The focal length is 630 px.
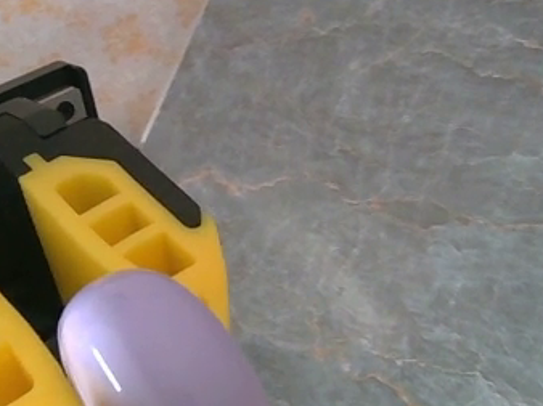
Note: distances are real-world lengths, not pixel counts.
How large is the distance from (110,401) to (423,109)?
12.97 inches

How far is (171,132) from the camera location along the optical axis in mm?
631

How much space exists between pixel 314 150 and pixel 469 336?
18.1 cm

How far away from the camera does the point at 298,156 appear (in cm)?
46.9

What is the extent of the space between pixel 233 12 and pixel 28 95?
1.490 ft

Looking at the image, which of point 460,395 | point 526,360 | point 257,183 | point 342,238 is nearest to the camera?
point 526,360

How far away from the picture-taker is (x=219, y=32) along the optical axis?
0.603 metres

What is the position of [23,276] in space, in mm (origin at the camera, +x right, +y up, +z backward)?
(-65, -19, -161)

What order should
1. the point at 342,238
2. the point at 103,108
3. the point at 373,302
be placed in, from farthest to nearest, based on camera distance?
the point at 103,108 > the point at 342,238 > the point at 373,302

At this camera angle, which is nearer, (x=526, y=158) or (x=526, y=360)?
(x=526, y=360)

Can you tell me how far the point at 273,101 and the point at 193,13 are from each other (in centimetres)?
27.5

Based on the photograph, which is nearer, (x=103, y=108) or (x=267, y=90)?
(x=267, y=90)

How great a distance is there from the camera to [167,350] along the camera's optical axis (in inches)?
3.57

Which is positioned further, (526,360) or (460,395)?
(460,395)

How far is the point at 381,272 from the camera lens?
38.3 centimetres

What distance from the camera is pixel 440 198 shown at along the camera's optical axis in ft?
1.185

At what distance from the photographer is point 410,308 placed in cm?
36.0

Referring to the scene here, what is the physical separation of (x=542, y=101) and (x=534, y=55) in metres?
0.028

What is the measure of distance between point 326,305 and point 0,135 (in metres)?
0.303

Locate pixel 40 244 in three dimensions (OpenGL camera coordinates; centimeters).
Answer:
(-5.4, -1.0, -14.4)

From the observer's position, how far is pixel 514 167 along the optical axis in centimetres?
33.0

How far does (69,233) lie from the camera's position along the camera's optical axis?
0.122 metres

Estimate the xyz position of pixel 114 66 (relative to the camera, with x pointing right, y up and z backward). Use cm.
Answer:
(-18.0, 15.6, -70.9)
